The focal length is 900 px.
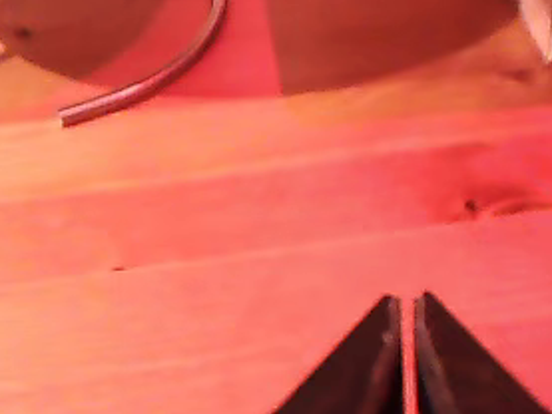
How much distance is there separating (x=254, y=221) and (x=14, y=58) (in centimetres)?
16.8

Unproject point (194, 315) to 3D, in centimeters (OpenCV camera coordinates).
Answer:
(-3.1, 4.2, 36.0)

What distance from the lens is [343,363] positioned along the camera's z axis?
0.109 metres

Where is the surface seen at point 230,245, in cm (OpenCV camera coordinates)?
(-1.9, 1.6, 38.3)

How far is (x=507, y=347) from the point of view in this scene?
1.122 ft

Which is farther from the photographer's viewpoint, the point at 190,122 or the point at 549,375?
the point at 190,122

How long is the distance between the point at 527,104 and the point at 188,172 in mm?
169

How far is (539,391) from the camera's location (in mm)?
329

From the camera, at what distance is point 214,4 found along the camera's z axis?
0.493 meters

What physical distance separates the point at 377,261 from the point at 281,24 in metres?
0.171

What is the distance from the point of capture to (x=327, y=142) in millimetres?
423

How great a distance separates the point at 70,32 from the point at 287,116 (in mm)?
132

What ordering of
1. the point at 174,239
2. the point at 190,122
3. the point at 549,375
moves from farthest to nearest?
the point at 190,122 > the point at 174,239 > the point at 549,375

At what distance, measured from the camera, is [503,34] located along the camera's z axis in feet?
1.560

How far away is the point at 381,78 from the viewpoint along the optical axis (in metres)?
0.453

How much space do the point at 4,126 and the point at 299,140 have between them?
13.7cm

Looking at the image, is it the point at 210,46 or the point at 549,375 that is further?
the point at 210,46

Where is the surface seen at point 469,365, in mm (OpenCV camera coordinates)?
(23, 19, 106)

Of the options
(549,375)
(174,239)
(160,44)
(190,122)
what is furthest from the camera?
(160,44)

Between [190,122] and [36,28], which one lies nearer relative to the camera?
[190,122]

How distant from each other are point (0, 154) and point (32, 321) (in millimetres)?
98

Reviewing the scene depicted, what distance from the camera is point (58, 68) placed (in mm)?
465

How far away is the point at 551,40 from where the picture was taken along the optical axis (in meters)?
0.442
